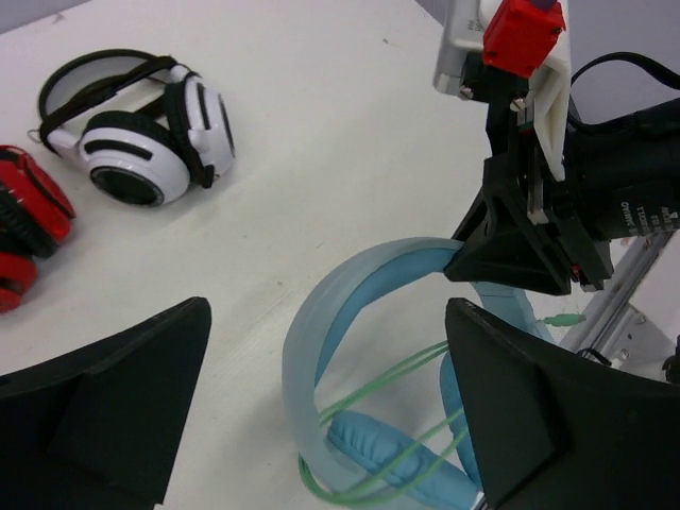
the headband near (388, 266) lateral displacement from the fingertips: right: 0.033m
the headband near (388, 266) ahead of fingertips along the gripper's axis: 0.074m
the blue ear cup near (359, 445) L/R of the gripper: right
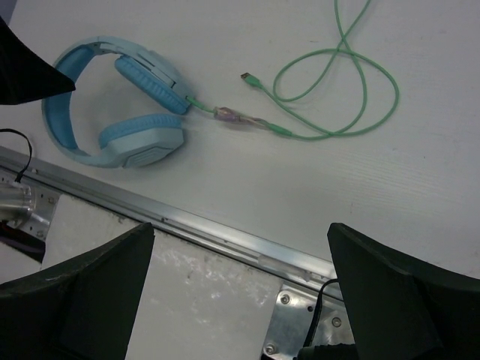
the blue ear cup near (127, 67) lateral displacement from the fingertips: left: 0.148m
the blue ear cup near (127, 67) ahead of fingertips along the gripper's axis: 0.290m
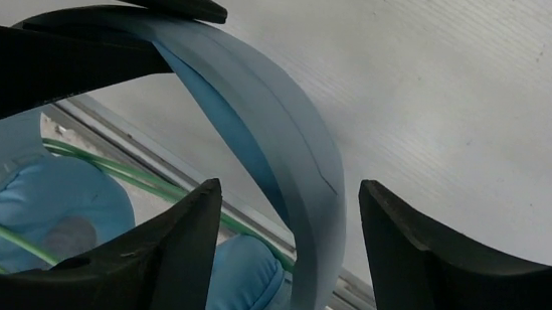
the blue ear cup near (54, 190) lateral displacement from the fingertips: left: 0.111m
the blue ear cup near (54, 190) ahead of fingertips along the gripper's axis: 0.020m
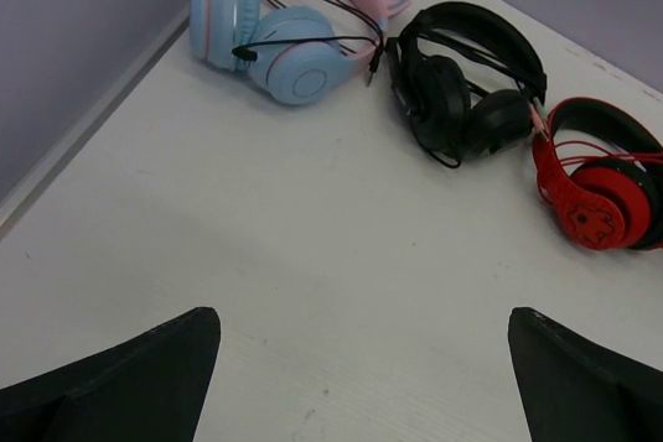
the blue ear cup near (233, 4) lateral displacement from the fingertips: left: 0.113m
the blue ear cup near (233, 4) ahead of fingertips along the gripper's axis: 0.325m
